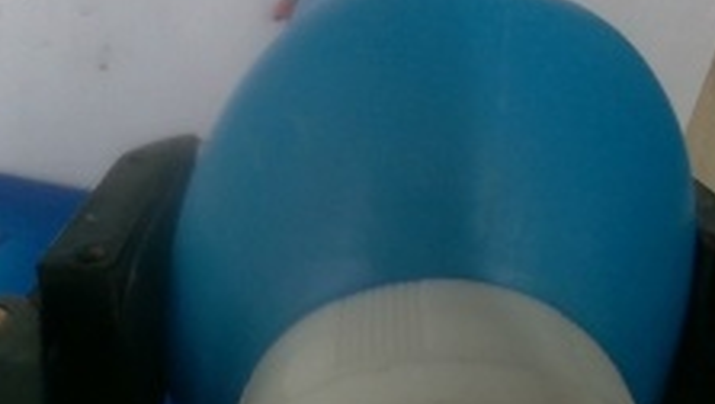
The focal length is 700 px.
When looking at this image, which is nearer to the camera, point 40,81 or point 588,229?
point 588,229

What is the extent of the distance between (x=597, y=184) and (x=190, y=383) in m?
0.049

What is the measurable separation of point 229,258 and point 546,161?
0.112ft

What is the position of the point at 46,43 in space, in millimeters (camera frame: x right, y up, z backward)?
(-113, 58, -243)

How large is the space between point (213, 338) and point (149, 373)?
0.010 m

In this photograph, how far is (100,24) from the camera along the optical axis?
240 mm

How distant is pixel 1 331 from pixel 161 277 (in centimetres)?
2.0

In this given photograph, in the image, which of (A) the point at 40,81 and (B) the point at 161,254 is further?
(A) the point at 40,81

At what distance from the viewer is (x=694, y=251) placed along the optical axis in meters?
0.084

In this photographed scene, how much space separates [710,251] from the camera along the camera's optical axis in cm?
8.1

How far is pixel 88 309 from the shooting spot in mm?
71

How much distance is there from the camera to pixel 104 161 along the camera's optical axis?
260 millimetres

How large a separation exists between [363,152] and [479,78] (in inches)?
0.56

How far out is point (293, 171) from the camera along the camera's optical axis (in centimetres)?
7.1

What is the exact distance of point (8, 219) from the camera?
9.16 inches

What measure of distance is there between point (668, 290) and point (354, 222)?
38 millimetres

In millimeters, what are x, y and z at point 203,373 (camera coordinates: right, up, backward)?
(-17, -19, -77)

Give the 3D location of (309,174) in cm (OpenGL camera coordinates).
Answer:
(-0.5, 0.3, -7.0)

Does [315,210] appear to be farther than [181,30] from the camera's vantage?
No

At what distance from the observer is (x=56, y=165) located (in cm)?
26.1

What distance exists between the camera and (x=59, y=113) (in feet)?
0.831
